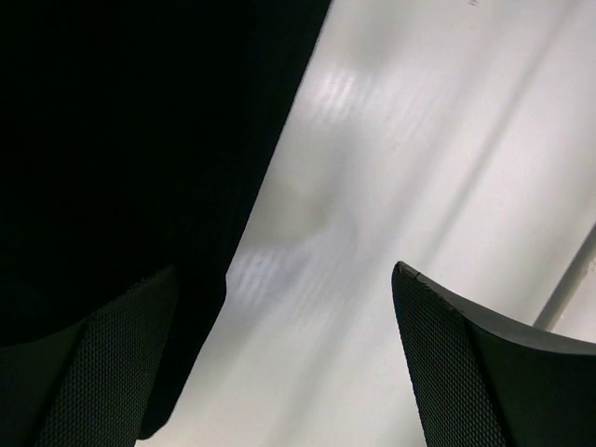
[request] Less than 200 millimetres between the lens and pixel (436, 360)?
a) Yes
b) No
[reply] a)
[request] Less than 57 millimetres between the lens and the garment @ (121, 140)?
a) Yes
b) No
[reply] b)
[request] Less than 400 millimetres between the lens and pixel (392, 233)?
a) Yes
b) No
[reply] a)
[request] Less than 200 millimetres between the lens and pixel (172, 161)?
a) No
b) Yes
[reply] b)
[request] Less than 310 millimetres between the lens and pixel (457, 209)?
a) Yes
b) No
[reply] a)
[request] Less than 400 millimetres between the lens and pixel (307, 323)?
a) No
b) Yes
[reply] b)
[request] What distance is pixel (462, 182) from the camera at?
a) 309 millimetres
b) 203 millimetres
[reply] b)
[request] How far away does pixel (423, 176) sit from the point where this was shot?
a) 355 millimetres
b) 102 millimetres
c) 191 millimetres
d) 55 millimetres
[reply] c)
